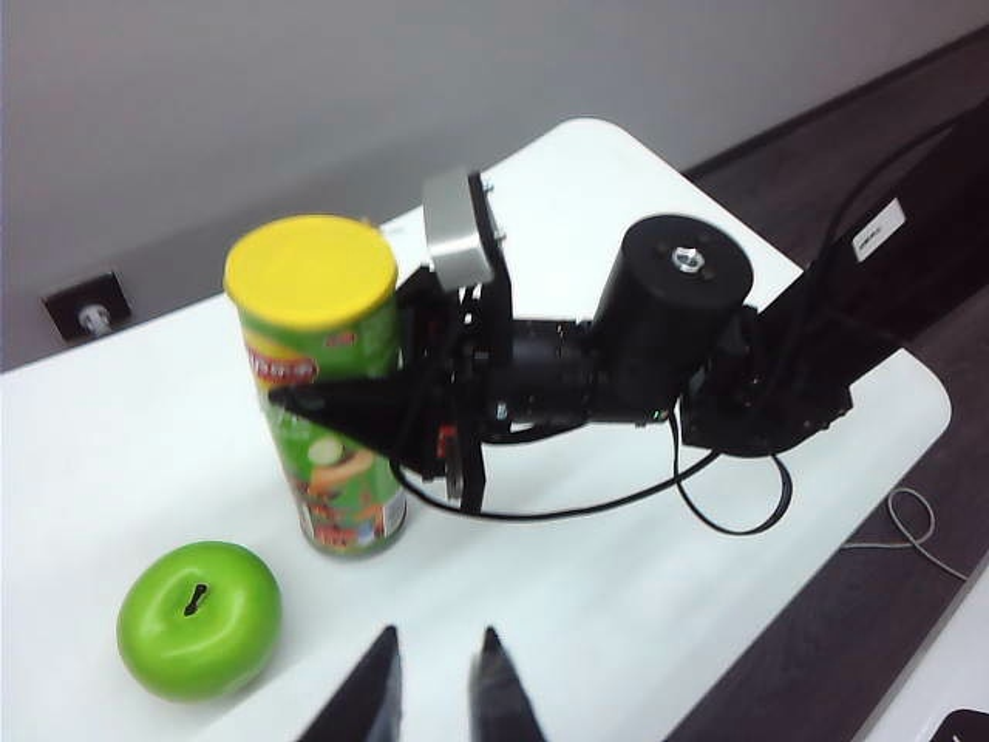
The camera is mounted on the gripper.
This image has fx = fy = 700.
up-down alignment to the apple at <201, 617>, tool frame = 20.4cm down
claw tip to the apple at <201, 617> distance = 31.4cm
